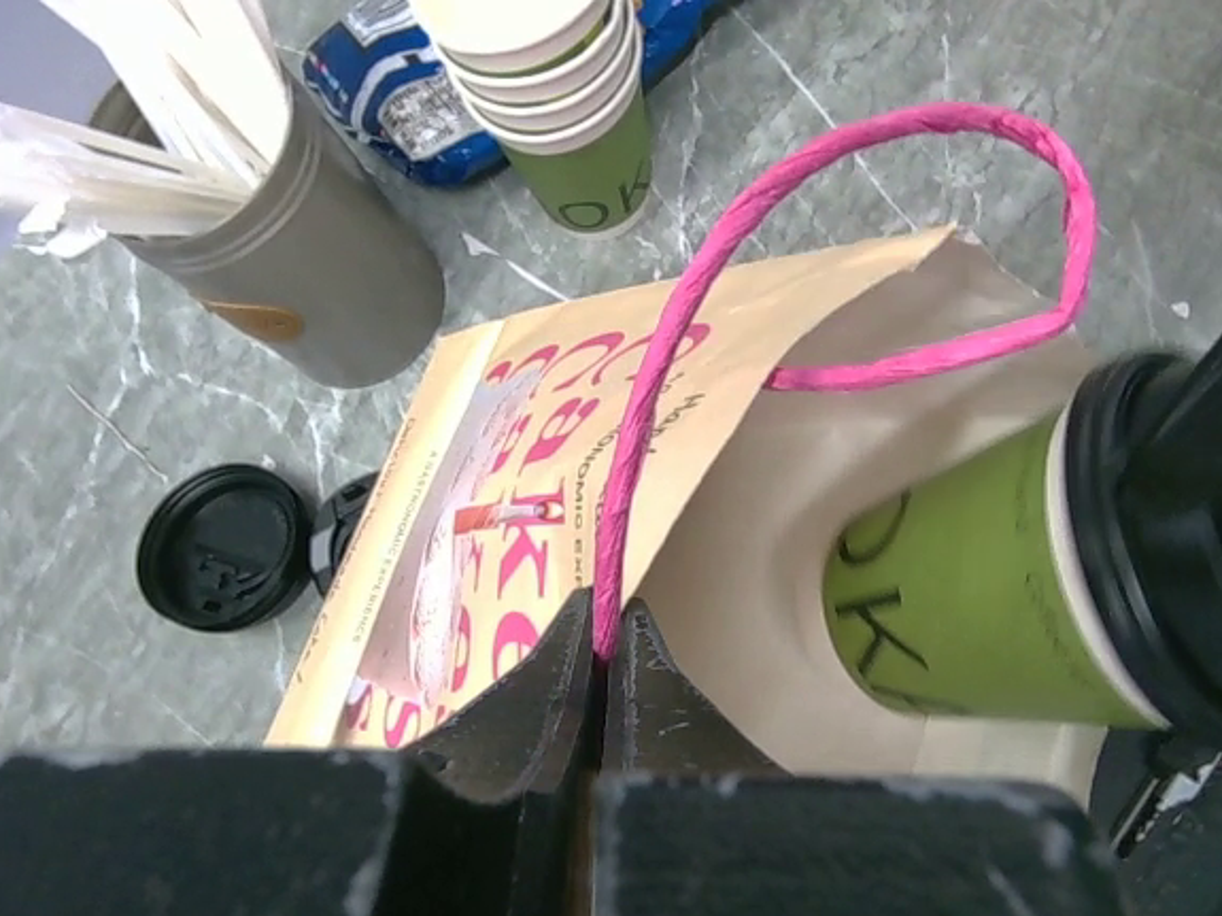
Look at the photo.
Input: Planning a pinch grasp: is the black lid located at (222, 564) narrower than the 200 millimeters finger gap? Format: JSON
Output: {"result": true}
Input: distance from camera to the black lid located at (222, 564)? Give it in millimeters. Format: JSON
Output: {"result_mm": 450}
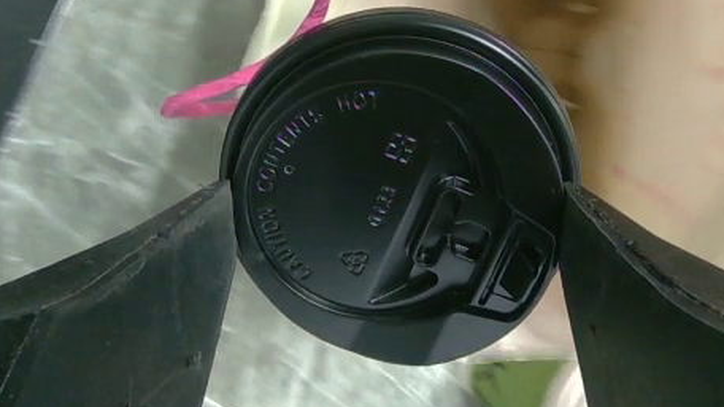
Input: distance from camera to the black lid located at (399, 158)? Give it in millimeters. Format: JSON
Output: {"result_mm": 139}
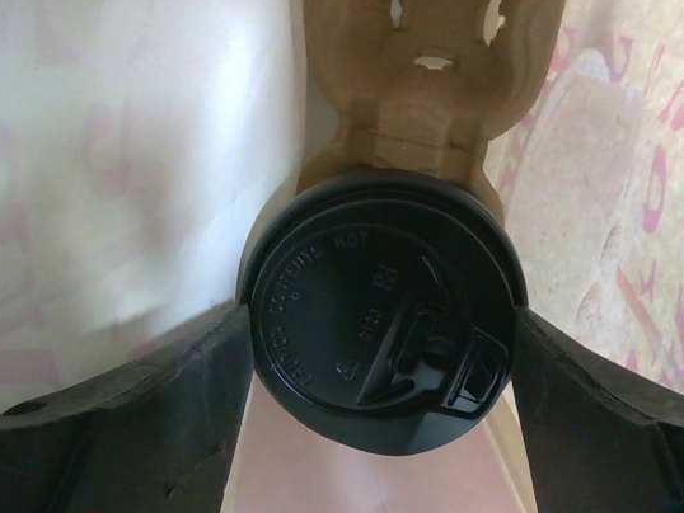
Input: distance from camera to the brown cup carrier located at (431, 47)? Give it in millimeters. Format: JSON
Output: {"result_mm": 147}
